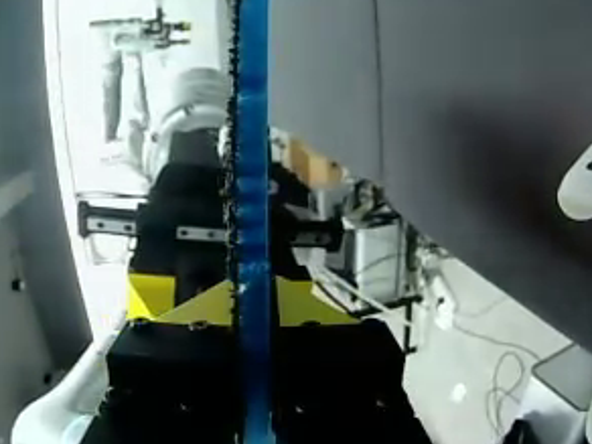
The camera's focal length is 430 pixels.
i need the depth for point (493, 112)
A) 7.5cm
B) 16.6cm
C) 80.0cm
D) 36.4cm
D)
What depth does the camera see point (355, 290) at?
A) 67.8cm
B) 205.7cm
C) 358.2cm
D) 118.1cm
B)
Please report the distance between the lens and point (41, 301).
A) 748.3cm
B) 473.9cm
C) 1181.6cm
B)
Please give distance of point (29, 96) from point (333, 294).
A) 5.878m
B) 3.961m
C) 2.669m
B)
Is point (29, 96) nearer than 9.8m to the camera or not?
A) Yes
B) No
A)
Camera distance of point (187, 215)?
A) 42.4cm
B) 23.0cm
B)
